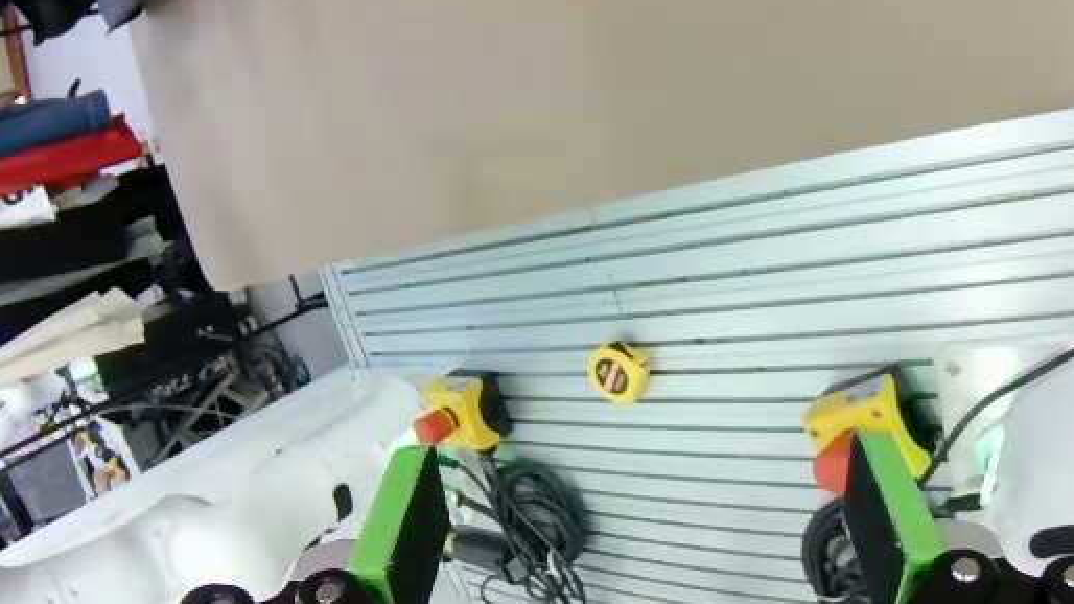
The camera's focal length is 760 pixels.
I need the width of the yellow tape measure at (x=621, y=368). I need it in mm. Answer in JSON.
Answer:
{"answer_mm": 62}
Compute the depth of the yellow tape measure at (x=621, y=368) in camera coordinates. I need it in mm. Answer in JSON.
Answer:
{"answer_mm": 718}
